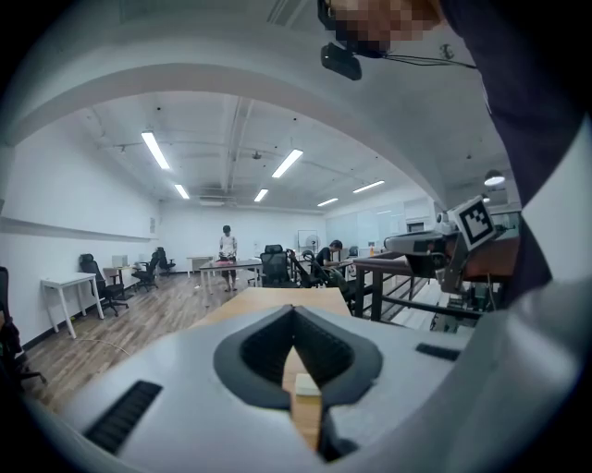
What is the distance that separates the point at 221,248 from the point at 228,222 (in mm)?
2138

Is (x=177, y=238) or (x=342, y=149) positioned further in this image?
(x=177, y=238)

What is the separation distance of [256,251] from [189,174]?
11.246 ft

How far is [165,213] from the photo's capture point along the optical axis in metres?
3.889

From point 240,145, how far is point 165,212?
3.876m

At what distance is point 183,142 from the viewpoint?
1982 millimetres

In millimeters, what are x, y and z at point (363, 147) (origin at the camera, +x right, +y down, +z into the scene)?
(1706, -2232, 2936)

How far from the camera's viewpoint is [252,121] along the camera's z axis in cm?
209.4

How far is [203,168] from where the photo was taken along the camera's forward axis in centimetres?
322.5

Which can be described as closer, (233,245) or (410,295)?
(410,295)

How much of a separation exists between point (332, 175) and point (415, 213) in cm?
318.3

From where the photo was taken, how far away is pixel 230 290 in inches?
113.92

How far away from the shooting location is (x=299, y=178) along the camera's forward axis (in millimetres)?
4677

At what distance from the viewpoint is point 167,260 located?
3.855 meters

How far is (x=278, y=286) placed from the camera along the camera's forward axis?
2059mm

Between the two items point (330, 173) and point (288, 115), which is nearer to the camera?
point (288, 115)

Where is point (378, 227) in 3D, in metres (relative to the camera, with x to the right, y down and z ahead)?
(3.041, -0.316, 4.603)

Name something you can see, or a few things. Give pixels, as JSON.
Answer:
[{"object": "pale block", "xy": [304, 385]}]
